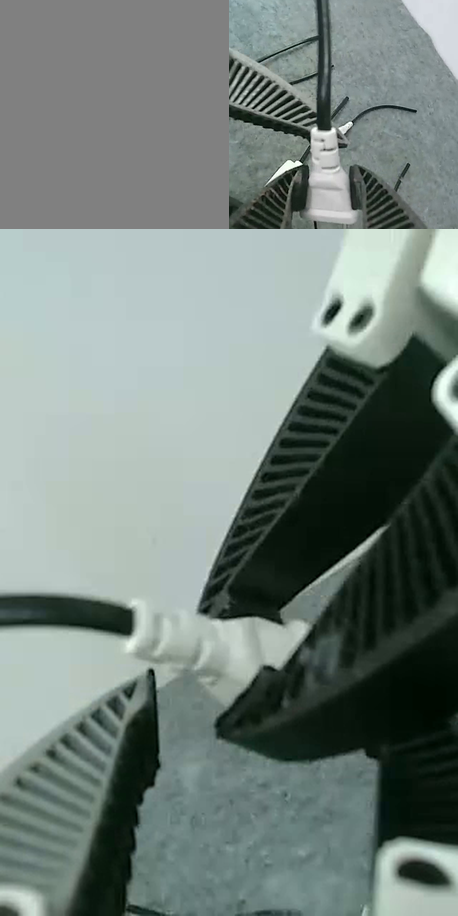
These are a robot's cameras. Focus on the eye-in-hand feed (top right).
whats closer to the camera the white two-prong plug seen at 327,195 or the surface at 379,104 white two-prong plug seen at 327,195
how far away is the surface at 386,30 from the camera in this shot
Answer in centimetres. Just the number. 54.3
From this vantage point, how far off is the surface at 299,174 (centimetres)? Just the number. 11.6
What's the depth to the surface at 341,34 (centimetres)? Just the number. 49.6
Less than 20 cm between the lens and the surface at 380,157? No.
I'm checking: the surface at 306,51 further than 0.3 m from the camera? Yes.
